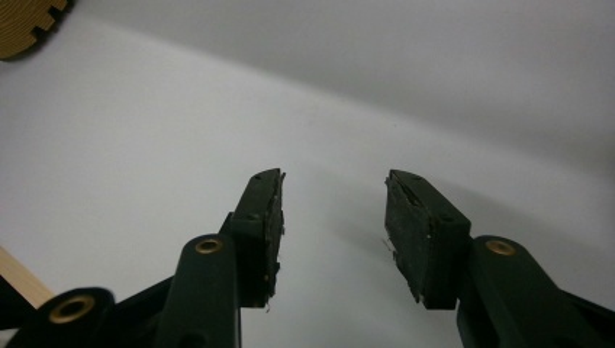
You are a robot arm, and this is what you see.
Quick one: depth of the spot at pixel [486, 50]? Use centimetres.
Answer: 14.8 cm
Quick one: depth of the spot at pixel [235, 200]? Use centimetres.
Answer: 16.2 cm
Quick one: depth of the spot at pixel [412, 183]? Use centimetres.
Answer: 9.1 cm
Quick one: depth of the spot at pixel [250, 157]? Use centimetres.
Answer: 16.6 cm
